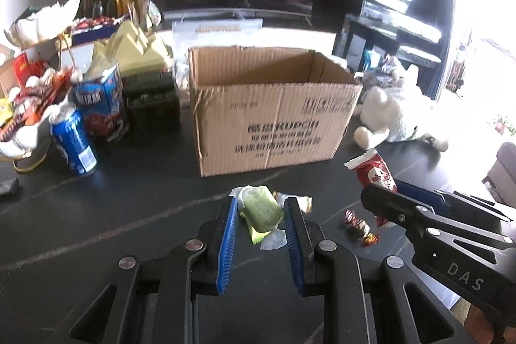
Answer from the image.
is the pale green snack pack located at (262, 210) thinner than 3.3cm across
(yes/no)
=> Yes
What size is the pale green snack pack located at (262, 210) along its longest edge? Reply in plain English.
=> Approximately 2.8cm.
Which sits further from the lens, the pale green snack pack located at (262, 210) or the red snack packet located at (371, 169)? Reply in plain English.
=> I'd go with the red snack packet.
